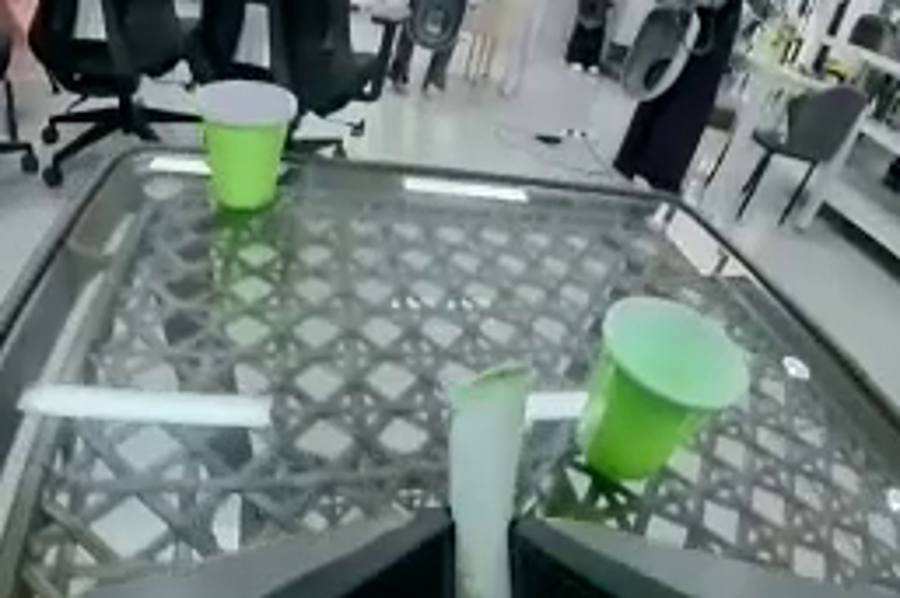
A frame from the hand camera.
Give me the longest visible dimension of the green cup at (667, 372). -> My estimate is 0.087 m.
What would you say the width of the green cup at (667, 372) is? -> 0.058 m
